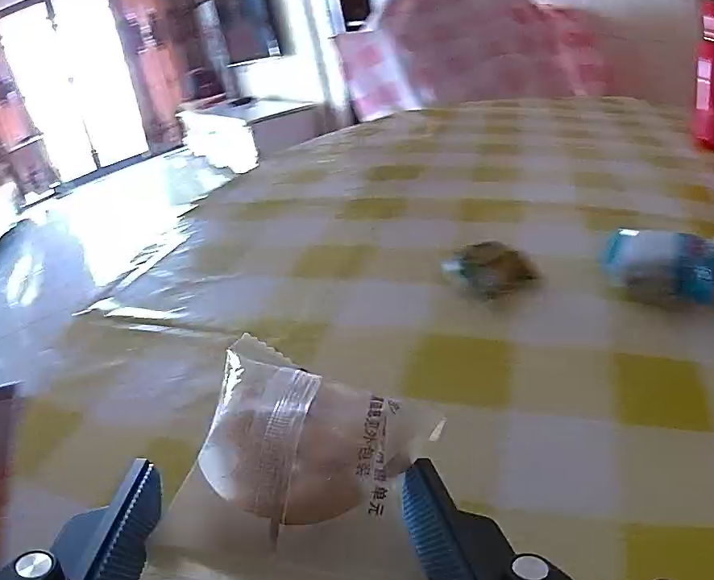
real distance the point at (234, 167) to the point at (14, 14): 10.1 feet
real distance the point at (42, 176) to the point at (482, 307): 17.1 feet
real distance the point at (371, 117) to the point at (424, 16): 1.1 feet
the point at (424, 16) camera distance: 3.9 feet
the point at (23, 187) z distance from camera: 13.6 feet
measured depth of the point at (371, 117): 4.3 feet
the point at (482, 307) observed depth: 1.0 feet
